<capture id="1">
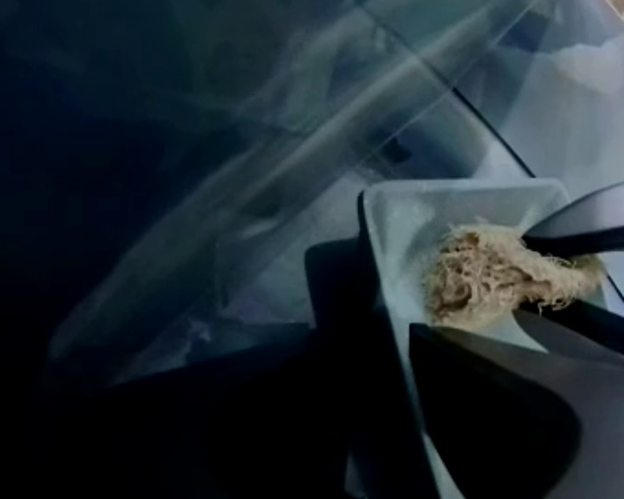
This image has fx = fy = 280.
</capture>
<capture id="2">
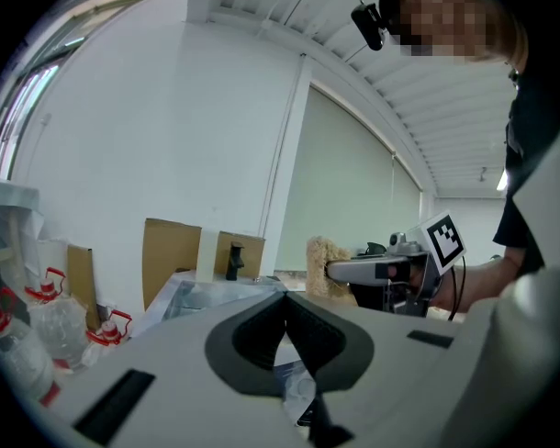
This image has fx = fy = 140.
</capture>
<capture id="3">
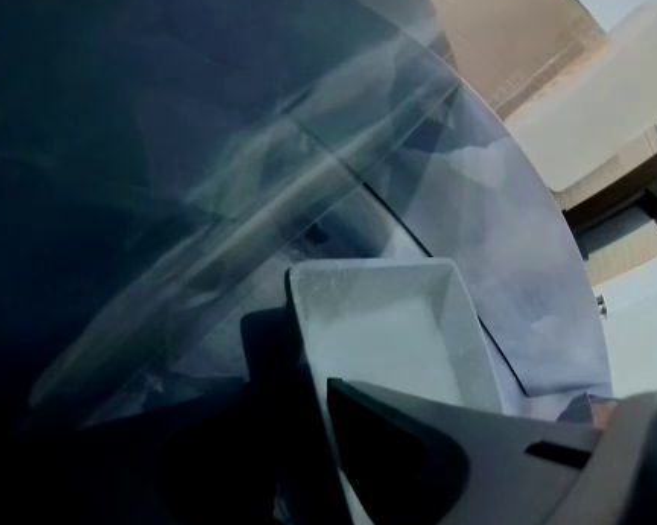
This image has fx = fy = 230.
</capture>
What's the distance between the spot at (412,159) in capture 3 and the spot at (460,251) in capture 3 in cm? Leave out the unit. 10.4
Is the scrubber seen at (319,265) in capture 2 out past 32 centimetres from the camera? no
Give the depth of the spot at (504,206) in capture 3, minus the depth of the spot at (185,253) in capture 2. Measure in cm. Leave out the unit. -40.6
